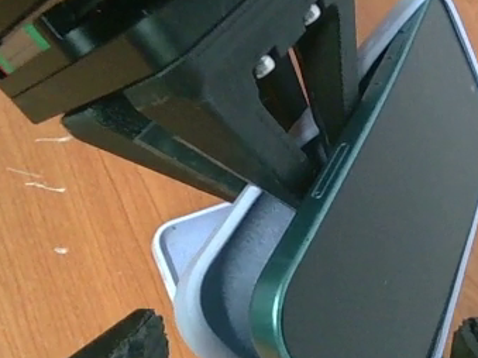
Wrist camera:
Operator: L/R offset to the phone seen at (356, 291) from the tips? Use cm.
Robot: Right by 1.0 cm.
Operator: remaining end effector advance to the phone seen at (356, 291)? Use cm.
Robot: Around 3.1 cm.
